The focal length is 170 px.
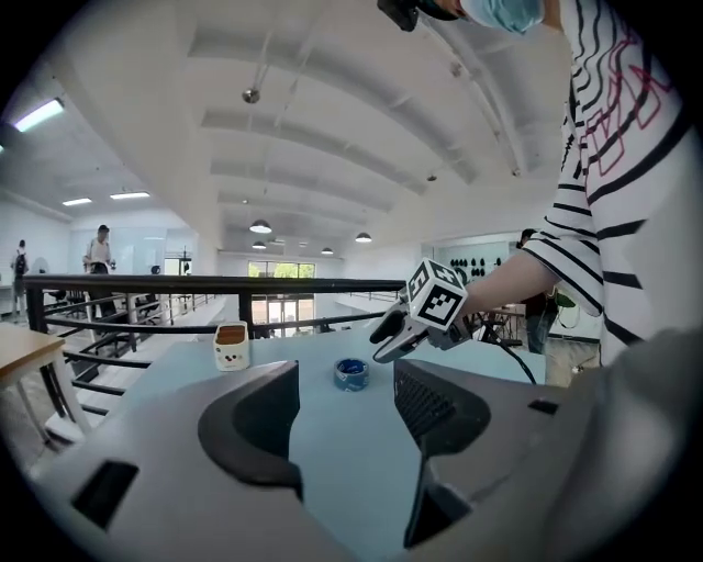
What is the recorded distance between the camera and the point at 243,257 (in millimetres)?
6015

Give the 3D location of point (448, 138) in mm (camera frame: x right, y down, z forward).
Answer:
(2086, -3078, 2622)

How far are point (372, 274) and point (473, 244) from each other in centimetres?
414.1

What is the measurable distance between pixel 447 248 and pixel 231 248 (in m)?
8.643

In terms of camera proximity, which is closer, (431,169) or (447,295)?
(447,295)

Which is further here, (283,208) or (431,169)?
(283,208)

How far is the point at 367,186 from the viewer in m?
4.890

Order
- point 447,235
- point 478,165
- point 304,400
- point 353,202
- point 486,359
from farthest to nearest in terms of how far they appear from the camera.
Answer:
1. point 353,202
2. point 447,235
3. point 478,165
4. point 486,359
5. point 304,400

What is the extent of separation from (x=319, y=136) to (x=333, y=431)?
443.9cm

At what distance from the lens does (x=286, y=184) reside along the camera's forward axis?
4208 millimetres

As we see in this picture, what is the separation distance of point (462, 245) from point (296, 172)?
627.7 cm

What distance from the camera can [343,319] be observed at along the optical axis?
104.4 centimetres

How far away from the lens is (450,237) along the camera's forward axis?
179.62 inches

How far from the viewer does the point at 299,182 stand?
14.353 feet

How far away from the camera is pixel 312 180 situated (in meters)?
4.543

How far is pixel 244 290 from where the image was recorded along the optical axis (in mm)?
667

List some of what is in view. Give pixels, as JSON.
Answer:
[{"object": "tape", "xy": [352, 373]}]

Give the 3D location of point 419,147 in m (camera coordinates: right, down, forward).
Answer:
(1.555, -3.107, 3.089)
